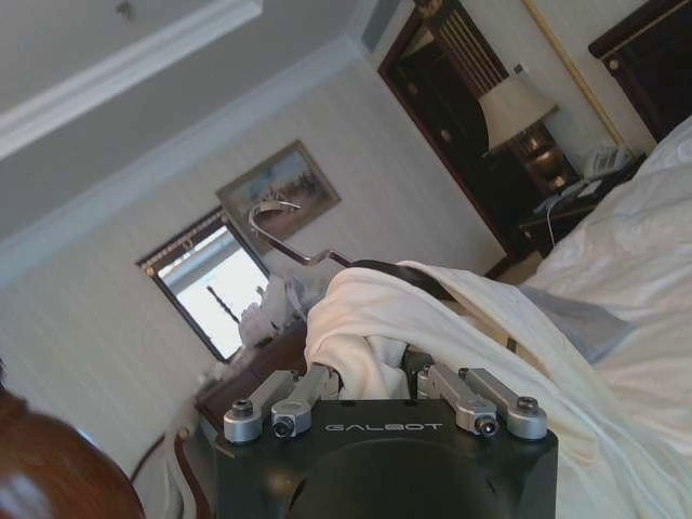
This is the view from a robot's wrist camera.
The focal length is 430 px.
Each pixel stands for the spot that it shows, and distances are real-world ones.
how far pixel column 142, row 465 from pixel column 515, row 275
I'd say 316 centimeters.
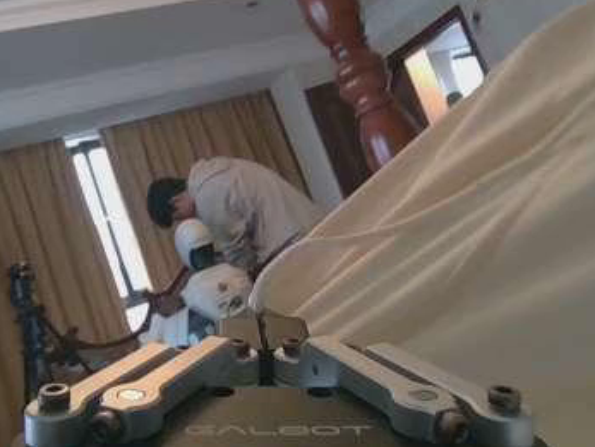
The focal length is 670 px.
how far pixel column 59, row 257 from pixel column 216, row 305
I'd say 260 centimeters.
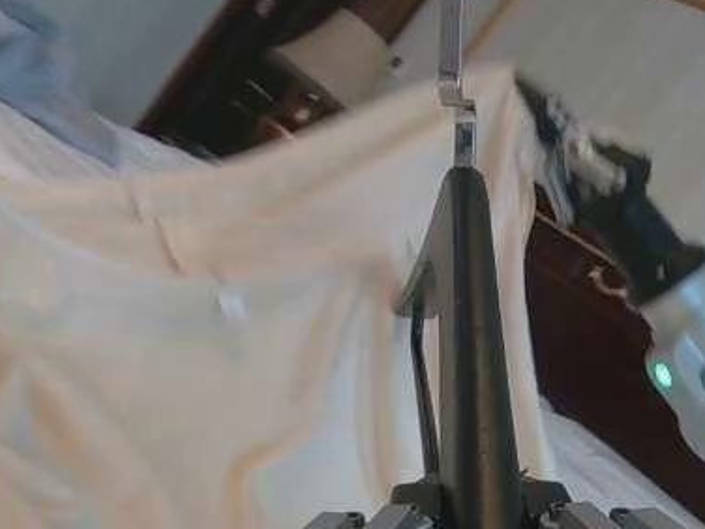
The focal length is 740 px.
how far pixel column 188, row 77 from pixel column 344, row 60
I'd say 137 centimeters.
